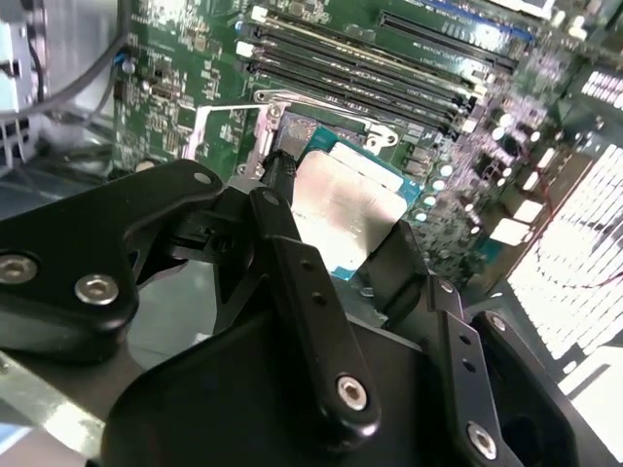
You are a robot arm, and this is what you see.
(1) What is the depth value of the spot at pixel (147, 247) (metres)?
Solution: 0.093m.
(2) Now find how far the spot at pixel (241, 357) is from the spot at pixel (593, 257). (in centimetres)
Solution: 37.9cm.
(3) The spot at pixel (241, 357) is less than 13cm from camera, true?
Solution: Yes.
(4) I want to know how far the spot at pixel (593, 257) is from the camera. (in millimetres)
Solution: 341mm.
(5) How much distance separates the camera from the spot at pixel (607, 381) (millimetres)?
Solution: 197mm.
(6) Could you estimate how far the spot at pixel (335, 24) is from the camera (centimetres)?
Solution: 23.4cm.
